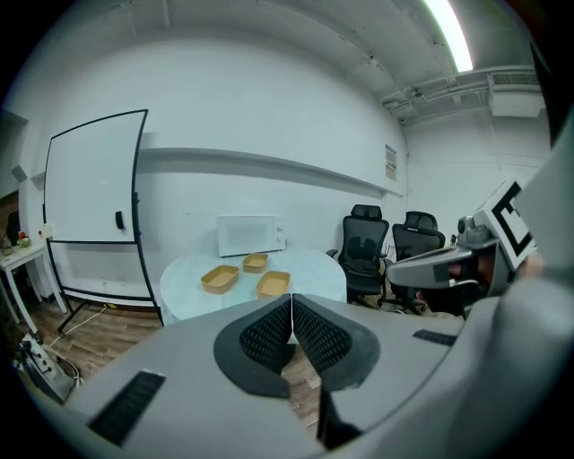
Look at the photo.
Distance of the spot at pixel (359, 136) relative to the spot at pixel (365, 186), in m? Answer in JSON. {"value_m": 0.69}
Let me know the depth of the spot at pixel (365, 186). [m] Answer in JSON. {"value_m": 1.78}
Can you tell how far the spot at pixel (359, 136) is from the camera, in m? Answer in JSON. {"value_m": 1.42}
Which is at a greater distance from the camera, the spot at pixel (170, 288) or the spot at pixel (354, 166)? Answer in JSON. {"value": "spot at pixel (354, 166)"}
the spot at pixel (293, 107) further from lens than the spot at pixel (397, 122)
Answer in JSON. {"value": false}
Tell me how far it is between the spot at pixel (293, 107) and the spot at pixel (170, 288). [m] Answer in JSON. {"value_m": 1.60}
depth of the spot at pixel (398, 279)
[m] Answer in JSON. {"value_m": 0.13}
